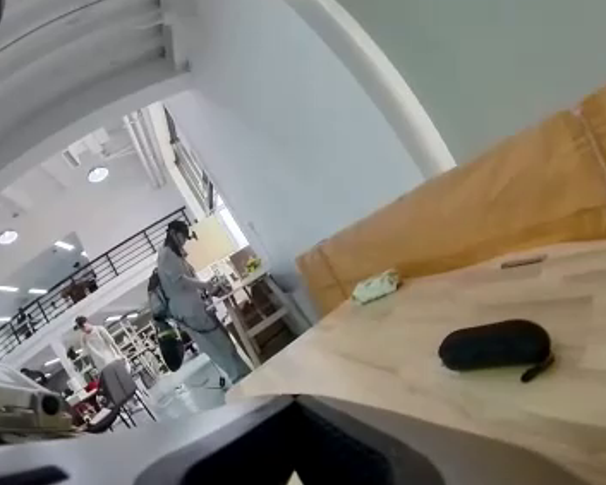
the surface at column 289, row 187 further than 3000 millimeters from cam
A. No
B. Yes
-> A. No
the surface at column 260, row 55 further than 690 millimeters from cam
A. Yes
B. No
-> A. Yes
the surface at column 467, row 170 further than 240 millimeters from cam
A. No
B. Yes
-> B. Yes
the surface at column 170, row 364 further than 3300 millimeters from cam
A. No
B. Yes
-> A. No
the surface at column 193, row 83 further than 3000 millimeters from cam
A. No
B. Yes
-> A. No
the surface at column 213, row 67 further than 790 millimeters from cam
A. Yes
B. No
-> A. Yes
